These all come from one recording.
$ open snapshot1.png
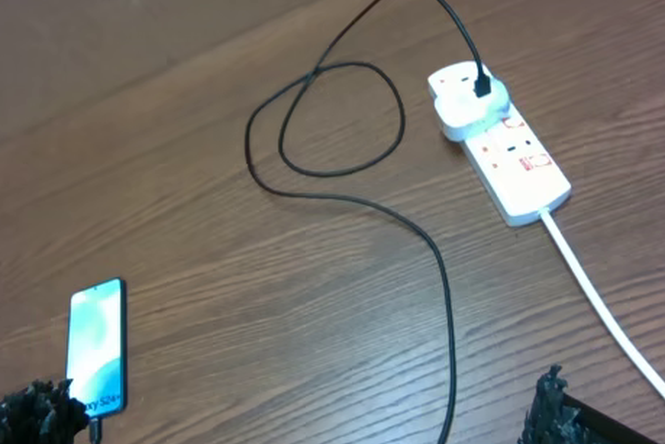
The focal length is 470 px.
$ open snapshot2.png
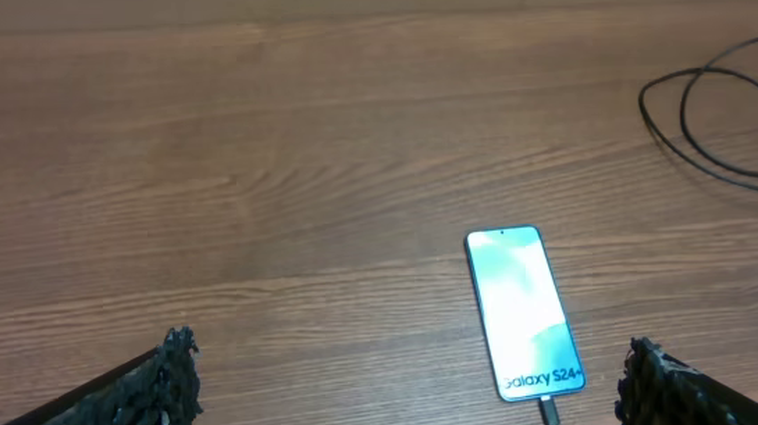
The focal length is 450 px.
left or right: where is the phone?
right
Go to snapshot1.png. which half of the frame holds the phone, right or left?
left
